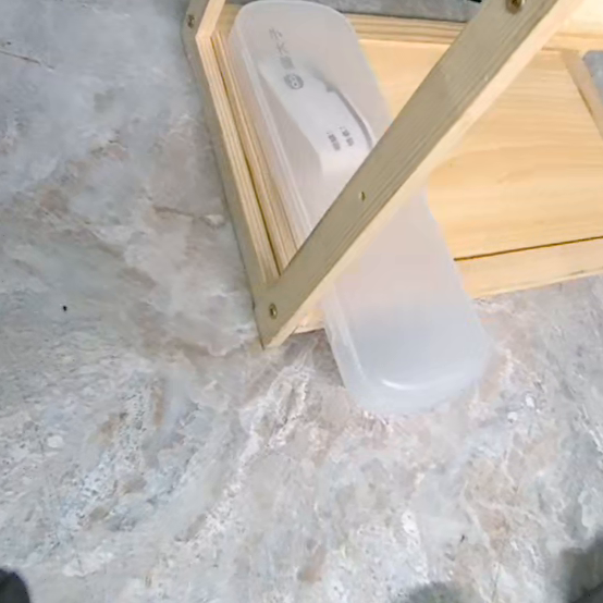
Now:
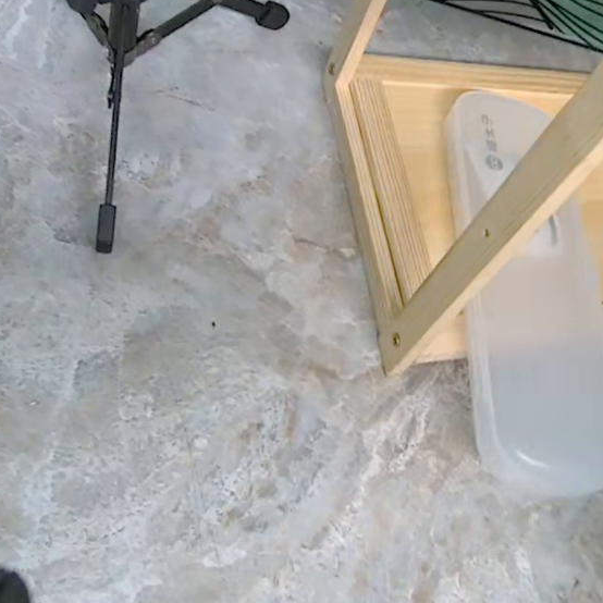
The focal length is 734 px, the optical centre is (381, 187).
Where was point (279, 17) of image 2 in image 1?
out of view
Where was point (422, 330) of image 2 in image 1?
[302, 297]
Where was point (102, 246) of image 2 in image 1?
out of view
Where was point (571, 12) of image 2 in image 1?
out of view
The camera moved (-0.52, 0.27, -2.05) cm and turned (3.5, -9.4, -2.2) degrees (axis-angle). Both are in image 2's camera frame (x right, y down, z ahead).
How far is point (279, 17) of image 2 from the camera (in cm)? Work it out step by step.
Same point in image 1: out of view, so can't triangulate
Depth: about 45.3 cm
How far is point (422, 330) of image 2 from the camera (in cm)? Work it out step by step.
Same point in image 1: (302, 297)
Lens distortion: small, but non-square pixels can throw off triangulation
Depth: about 32.2 cm
